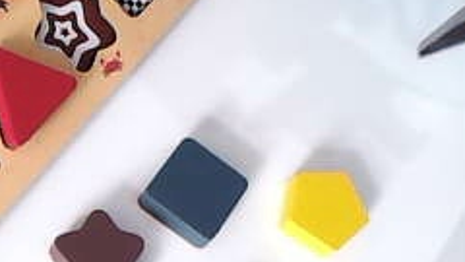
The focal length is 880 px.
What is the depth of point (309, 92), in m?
0.399
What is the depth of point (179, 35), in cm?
38.2
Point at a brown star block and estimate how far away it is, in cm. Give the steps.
Location: (95, 255)
Opposite edges: (51, 255), (138, 255)
Size in the image = 138 - 51 = 87 px
Real size ≈ 3.3 cm
Depth = focal length · real size / size in the image = 880 · 3.3 / 87 = 33.4 cm
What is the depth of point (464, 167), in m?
0.416
